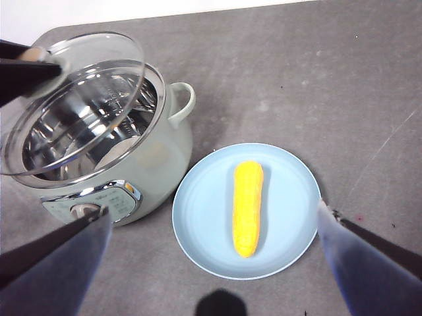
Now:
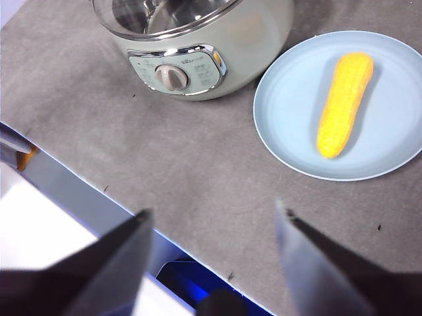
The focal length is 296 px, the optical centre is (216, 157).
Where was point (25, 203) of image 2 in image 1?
out of view
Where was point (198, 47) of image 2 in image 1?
[110, 183]
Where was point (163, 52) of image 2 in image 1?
[76, 194]
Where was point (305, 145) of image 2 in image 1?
[226, 248]
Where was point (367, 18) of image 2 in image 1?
[250, 131]
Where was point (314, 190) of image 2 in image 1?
[243, 291]
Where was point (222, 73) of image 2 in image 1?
[137, 198]
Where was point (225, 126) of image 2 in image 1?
[150, 245]
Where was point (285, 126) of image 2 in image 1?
[205, 234]
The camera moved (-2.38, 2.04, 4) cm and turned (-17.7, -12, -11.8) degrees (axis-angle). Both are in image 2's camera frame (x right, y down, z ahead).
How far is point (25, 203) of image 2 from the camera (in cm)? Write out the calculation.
Same point in image 1: out of view, so can't triangulate
Depth by eye ≈ 47.5 cm
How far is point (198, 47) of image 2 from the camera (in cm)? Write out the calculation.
Same point in image 1: (110, 183)
Lens distortion: small
Without the rotation = (110, 183) rotated by (17.7, 12, 11.8) degrees = (180, 76)
Parallax in y = 76 - 47 = 29 px
Pixels from centre = 76 - 157 = -81 px
Depth = (focal length × move down - pixels from centre × move ahead) / parallax = (296 × 2.04 - (-81) × 4) / 29 = (603.84 - (-324)) / 29 = 927.84 / 29 = 32.0 cm
